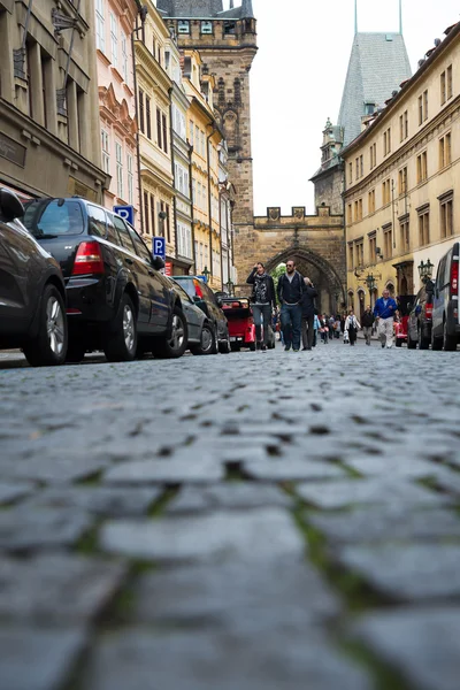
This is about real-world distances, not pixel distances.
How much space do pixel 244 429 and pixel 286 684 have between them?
2818 mm

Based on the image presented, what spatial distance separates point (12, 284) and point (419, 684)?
24.8ft

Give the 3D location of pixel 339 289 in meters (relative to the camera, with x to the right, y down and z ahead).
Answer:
(9.50, -4.82, 77.12)

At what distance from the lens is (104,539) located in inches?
79.5

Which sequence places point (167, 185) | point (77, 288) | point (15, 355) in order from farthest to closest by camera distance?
point (167, 185)
point (15, 355)
point (77, 288)

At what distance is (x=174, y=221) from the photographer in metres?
42.0

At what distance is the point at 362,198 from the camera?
6844 cm

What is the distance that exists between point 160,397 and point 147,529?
3639 mm

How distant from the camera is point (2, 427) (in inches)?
167

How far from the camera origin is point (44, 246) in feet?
33.0

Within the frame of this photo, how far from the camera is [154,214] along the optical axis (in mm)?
37656

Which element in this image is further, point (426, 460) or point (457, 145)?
point (457, 145)

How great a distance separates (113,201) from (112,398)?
77.6ft

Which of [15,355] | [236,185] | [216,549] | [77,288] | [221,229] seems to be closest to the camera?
[216,549]

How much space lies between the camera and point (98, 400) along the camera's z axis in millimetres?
5484

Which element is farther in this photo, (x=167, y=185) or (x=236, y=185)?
(x=236, y=185)

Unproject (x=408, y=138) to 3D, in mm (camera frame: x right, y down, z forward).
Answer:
(10544, -12171, 52594)

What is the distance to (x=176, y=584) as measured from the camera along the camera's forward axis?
1670mm

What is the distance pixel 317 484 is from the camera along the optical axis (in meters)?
2.67

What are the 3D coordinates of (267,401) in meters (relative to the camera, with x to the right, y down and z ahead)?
(0.22, 0.34, 5.33)

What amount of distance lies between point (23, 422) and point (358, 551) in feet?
9.32

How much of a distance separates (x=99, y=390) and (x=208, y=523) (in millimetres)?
4215
